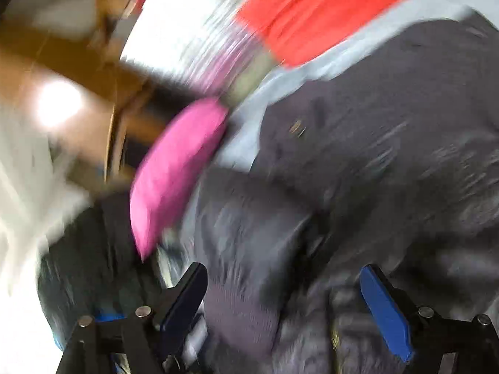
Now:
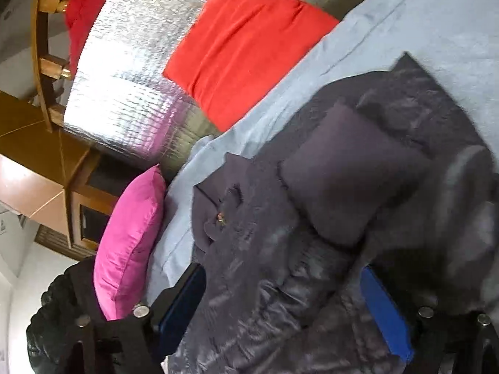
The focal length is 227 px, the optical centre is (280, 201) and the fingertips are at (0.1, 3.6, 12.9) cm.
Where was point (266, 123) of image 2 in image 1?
[348, 57]
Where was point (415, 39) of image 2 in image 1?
[480, 7]
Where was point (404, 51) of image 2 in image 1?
[471, 12]
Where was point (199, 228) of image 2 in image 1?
[266, 143]
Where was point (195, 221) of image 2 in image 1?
[263, 137]
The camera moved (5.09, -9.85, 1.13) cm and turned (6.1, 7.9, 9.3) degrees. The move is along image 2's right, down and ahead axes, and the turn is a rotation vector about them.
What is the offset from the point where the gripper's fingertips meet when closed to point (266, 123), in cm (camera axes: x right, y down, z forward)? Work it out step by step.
In image 1: (348, 57)
Lens distortion: too large to triangulate
Estimated depth ≈ 33.4 cm
Right of the camera ≈ -2.1 cm
Down from the camera ≈ -12.1 cm
From the fingertips = (right, down, depth) - fingertips = (-2.1, -12.1, 33.4) - (0.1, 3.6, 12.9) = (-2.2, -15.7, 20.5) cm
If I closed now, would that point be between the fingertips? no
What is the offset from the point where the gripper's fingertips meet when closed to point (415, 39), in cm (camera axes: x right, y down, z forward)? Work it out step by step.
In image 1: (480, 7)
Lens distortion: too large to triangulate
Estimated depth ≈ 16.5 cm
Right of the camera ≈ 14.7 cm
Down from the camera ≈ -17.7 cm
From the fingertips = (right, down, depth) - fingertips = (14.7, -17.7, 16.5) - (0.1, 3.6, 12.9) = (14.6, -21.3, 3.6) cm
If I closed now, would that point be between the fingertips? no
